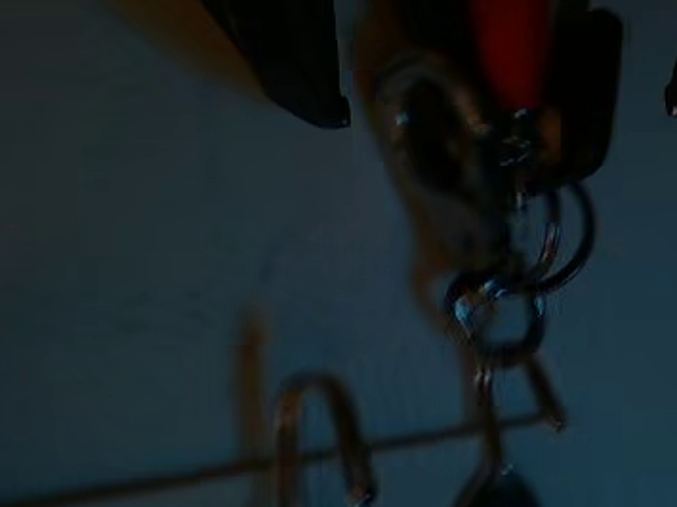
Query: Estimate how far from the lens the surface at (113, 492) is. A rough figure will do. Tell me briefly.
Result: Roughly 10 cm from the viewpoint.
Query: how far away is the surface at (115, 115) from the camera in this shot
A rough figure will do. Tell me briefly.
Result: That's 10 cm.
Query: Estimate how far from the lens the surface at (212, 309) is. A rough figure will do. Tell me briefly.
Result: 11 cm or so.
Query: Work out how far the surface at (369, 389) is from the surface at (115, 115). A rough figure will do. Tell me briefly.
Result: It's about 5 cm.
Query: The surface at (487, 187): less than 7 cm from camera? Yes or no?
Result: no
